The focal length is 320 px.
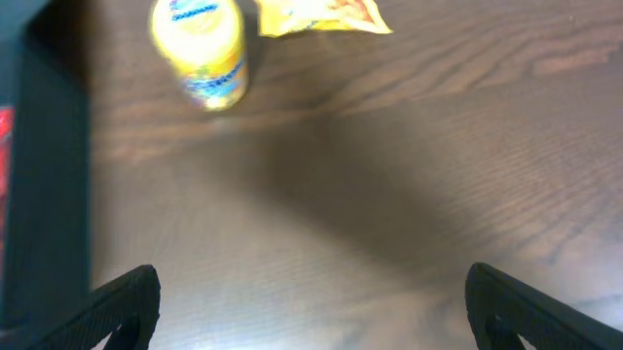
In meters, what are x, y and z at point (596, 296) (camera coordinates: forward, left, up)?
(0.272, -0.250, -0.107)

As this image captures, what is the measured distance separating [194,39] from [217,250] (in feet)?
0.515

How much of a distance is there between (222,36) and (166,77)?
11.1 cm

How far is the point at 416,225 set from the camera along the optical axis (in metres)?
0.276

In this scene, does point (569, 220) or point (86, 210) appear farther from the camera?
point (569, 220)

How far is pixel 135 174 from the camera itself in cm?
26.3

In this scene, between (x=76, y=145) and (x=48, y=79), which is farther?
(x=76, y=145)

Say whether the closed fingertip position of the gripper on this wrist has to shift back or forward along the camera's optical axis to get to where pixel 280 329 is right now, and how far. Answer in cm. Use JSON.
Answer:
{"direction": "forward", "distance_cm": 14.7}

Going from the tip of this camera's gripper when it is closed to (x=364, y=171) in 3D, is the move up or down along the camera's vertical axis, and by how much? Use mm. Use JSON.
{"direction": "up", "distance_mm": 37}

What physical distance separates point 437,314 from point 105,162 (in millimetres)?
303

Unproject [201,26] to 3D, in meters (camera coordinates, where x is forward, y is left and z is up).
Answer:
(0.202, 0.069, 0.095)

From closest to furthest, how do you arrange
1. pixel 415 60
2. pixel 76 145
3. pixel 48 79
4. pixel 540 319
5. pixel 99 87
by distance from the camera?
pixel 540 319 < pixel 48 79 < pixel 76 145 < pixel 99 87 < pixel 415 60

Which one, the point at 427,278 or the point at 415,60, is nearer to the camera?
the point at 427,278

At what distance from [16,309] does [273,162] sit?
0.186 meters

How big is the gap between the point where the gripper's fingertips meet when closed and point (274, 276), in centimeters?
16.7

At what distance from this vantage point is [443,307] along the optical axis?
25.9cm

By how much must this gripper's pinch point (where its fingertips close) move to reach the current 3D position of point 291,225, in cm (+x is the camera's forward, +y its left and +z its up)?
(17.0, 1.4, -0.8)

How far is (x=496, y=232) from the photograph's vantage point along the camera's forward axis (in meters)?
0.281

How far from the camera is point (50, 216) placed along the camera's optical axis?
204 millimetres

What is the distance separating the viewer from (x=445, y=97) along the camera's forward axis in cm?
31.4

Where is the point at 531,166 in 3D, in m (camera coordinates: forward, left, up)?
(0.301, -0.214, 0.007)

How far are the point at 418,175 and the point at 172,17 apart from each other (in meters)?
0.230

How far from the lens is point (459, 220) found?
0.281 metres

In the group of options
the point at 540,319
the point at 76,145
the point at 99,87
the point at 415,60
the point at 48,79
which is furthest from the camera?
the point at 415,60

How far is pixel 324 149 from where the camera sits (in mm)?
287

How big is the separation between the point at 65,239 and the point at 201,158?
111 millimetres

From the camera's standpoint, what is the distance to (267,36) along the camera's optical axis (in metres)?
0.313
